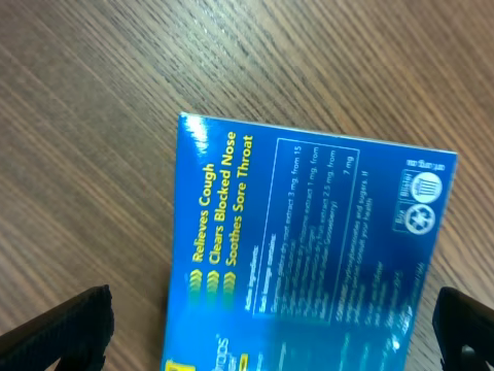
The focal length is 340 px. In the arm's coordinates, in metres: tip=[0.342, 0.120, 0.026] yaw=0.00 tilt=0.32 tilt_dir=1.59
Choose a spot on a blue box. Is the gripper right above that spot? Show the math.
Blue box: pixel (306, 247)
Where the gripper would land: (272, 297)
Gap right in the picture ≈ 0.010 m
Gap up in the picture ≈ 0.015 m
Picture right, in the arm's axes = (cos(yaw), sin(yaw)) = (cos(0.00), sin(0.00)) = (1.000, 0.000)
Picture up, in the arm's axes = (-sin(yaw), cos(yaw)) = (0.000, 1.000)
Move = gap right × picture right + gap up × picture up = 0.010 × (1.000, 0.000) + 0.015 × (0.000, 1.000) = (0.010, 0.015) m
New position = tip + move = (0.342, 0.120) + (0.010, 0.015) = (0.352, 0.135) m
Distance to move = √(0.010² + 0.015²) = 0.018 m
Lined up (within 0.02 m)? 0.018 < 0.02, so yes
